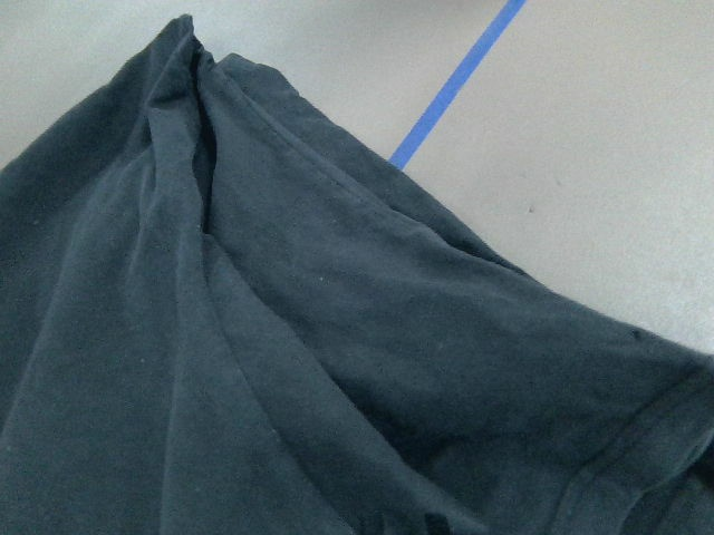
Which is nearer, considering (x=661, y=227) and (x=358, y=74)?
(x=661, y=227)

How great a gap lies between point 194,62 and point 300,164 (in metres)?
0.085

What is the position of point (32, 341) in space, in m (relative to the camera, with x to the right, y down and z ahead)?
(-0.143, 0.033, 0.226)

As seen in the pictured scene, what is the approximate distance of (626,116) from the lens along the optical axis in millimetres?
269

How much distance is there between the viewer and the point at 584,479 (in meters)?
0.182

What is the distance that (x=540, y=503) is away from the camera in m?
0.182

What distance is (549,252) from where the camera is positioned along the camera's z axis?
0.241 meters

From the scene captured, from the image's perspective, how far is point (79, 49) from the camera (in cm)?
36.3

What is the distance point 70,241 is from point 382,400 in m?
0.165

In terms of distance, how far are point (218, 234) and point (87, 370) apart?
0.257 feet

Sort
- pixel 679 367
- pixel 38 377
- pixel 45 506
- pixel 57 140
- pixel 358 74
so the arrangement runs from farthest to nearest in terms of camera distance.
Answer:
pixel 358 74
pixel 57 140
pixel 38 377
pixel 45 506
pixel 679 367

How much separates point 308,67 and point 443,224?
14.7cm

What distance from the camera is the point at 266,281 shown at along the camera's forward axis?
0.226 meters

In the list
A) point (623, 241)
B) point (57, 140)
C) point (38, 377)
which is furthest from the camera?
point (57, 140)

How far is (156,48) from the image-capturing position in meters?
0.287

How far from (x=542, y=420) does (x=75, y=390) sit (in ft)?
0.565

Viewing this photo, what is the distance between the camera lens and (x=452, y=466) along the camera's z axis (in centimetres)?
18.8

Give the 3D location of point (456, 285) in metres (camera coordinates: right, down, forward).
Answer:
(0.037, 0.008, 0.196)

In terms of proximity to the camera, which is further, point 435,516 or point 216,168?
point 216,168

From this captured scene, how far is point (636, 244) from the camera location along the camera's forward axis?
0.236 meters

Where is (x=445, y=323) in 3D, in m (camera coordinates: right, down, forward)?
(0.032, 0.021, 0.188)

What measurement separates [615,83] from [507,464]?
21.3cm

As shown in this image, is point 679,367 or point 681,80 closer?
point 679,367
